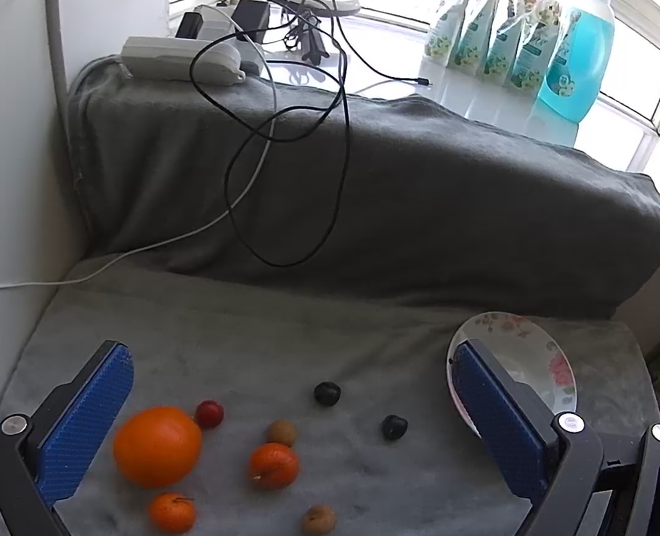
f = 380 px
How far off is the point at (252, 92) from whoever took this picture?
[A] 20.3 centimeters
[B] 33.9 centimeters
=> [B] 33.9 centimeters
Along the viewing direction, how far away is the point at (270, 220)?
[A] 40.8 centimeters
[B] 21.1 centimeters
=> [A] 40.8 centimeters
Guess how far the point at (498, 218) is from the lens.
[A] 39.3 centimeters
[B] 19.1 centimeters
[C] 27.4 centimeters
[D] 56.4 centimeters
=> [A] 39.3 centimeters
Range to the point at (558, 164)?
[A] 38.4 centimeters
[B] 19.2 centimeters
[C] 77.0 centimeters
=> [A] 38.4 centimeters
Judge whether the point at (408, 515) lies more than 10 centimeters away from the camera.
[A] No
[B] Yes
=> [B] Yes
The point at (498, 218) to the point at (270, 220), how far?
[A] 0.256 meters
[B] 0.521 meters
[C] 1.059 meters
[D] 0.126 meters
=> [A] 0.256 meters
